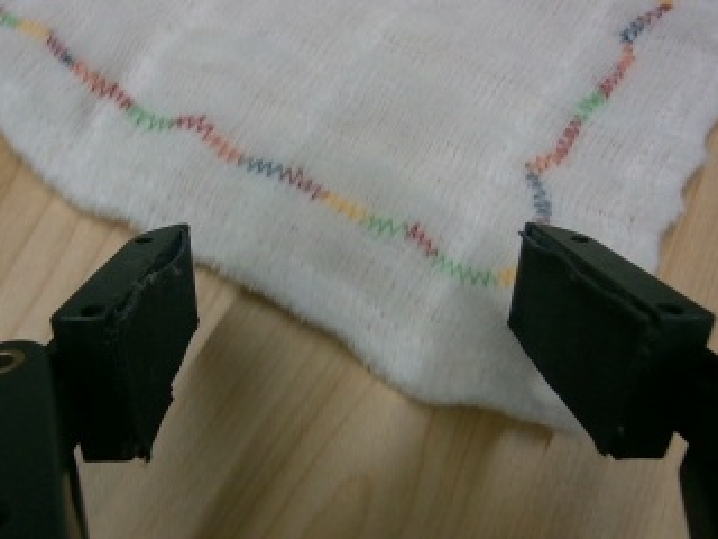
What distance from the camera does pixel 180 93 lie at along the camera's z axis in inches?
5.18

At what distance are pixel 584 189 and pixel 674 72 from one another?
0.054 m

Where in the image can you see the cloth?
[348, 135]

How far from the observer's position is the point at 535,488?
0.340 ft

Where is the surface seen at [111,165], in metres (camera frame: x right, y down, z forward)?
(-0.064, -0.027, 0.121)

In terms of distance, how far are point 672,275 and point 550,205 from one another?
33mm

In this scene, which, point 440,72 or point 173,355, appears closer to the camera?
point 173,355

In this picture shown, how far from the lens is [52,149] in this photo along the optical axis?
12.2 cm

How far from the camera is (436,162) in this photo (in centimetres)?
13.1

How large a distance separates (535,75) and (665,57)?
42mm

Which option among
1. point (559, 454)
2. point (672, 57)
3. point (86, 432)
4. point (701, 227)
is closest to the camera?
point (86, 432)

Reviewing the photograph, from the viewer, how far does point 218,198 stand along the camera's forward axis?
120mm

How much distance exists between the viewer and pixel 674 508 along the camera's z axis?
0.105 m

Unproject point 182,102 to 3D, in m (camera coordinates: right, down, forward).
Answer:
(-0.049, -0.046, 0.131)

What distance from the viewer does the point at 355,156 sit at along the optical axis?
5.08 inches

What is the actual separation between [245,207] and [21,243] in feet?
0.180

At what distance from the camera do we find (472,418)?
10.8 cm
